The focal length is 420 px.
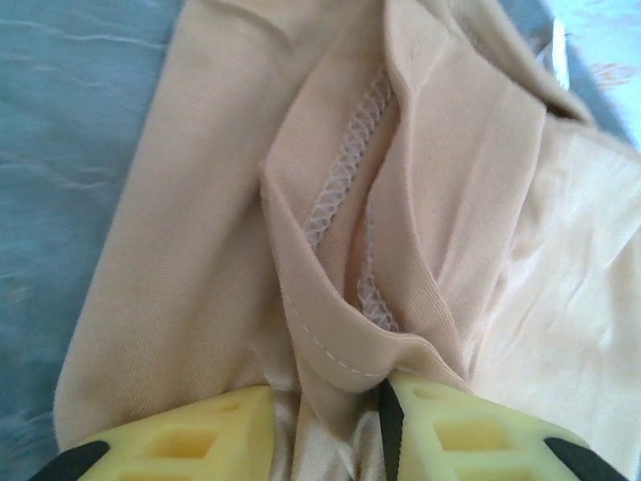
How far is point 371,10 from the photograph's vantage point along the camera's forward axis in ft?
0.311

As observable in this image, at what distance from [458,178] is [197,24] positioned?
0.245ft

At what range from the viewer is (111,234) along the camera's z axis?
0.239 ft

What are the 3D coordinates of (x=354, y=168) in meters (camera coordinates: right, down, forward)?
(0.008, -0.017, 0.096)

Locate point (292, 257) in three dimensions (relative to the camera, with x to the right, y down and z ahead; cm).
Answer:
(-0.6, 0.3, 8.4)

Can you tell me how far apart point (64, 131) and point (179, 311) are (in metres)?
0.036

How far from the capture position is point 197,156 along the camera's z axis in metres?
0.078

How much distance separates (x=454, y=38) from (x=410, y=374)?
0.307 ft

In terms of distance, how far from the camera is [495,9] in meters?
0.125

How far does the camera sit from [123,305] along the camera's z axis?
0.239 ft

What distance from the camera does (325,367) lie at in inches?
3.34

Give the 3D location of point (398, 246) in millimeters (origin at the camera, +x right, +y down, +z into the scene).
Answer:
(17, 1, 93)

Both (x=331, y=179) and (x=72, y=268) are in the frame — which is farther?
(x=331, y=179)

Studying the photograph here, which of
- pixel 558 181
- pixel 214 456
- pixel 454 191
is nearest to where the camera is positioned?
pixel 214 456

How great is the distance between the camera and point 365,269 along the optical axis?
0.094 m

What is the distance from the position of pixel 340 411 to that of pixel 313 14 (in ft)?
0.280

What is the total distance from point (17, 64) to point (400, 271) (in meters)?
0.078

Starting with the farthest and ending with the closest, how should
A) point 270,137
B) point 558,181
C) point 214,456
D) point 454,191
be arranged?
point 558,181 → point 454,191 → point 270,137 → point 214,456

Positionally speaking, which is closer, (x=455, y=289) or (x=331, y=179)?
(x=331, y=179)

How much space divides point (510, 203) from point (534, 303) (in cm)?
4.5

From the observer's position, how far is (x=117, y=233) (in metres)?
0.073

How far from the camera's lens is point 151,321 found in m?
0.074

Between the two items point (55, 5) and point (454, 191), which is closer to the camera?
point (55, 5)
